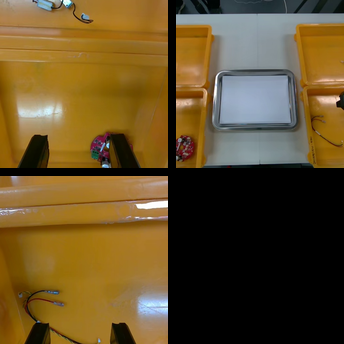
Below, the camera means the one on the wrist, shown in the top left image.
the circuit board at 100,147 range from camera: 12.2 inches
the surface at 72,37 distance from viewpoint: 6.1 inches
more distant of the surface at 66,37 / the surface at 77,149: the surface at 77,149
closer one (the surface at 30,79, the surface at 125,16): the surface at 125,16
